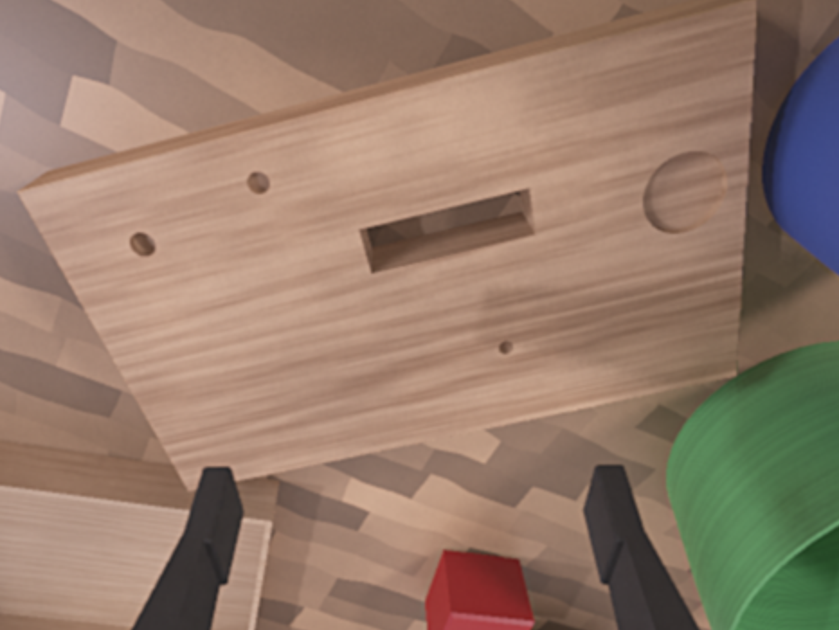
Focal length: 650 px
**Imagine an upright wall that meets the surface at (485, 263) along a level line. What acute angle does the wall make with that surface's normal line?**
About 0°.

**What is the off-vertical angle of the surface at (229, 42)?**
About 90°.

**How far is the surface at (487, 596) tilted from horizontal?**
About 90°.

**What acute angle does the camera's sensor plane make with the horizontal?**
About 28°.

